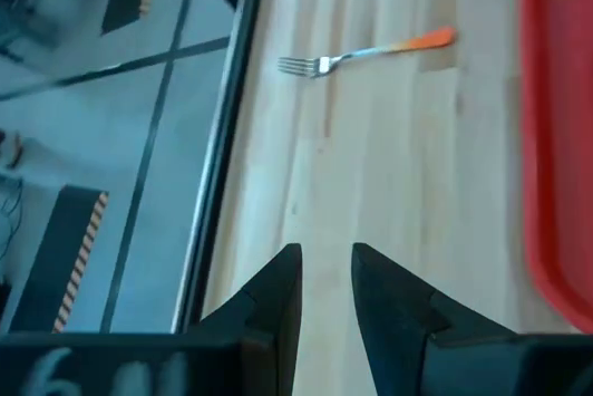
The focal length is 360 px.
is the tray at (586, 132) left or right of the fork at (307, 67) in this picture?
right
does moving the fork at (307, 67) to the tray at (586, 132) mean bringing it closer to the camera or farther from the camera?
closer
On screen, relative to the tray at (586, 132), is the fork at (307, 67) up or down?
up
